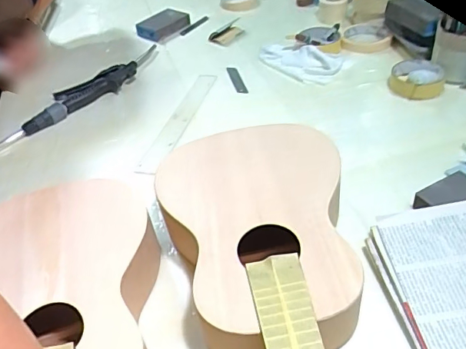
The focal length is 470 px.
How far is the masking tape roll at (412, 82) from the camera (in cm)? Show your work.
Edges: (387, 80), (445, 80)
True size ≈ 8.7 cm
Size in the image = 445 - 387 = 58 px
Distance from the camera = focal length · true size / size in the image = 470 · 8.7 / 58 = 70.5 cm
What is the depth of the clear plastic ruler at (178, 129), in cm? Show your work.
Edges: (212, 75), (143, 174)
True size ≈ 18.3 cm
Size in the image = √((212 - 143)² + (174 - 75)²) = 121 px
Distance from the camera = focal length · true size / size in the image = 470 · 18.3 / 121 = 71.1 cm
